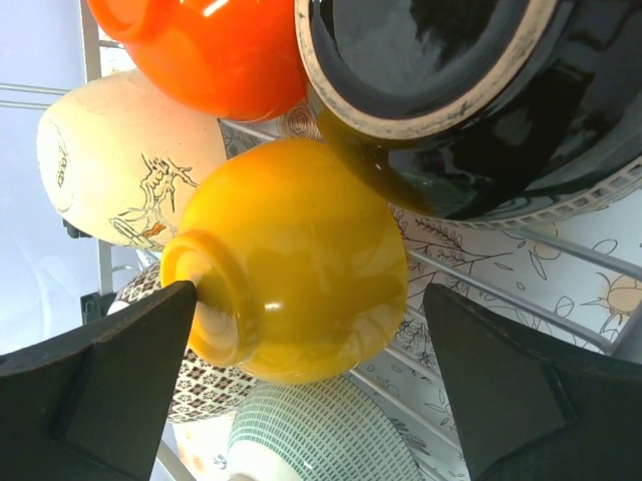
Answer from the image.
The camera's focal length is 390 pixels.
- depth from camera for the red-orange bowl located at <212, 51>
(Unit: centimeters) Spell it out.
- fourteen centimetres
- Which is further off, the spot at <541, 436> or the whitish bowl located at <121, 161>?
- the whitish bowl located at <121, 161>
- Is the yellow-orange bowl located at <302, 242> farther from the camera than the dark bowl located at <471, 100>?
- yes
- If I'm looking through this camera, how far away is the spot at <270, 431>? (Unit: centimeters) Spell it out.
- seventeen centimetres
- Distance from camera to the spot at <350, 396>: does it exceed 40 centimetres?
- no
